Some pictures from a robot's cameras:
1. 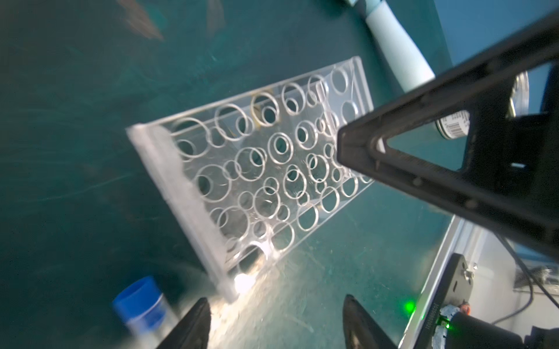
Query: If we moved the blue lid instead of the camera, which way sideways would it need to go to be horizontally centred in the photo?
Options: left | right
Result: right
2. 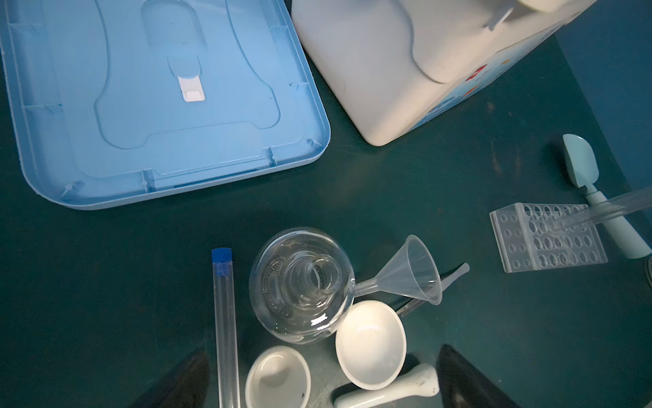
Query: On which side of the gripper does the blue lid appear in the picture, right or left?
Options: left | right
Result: left
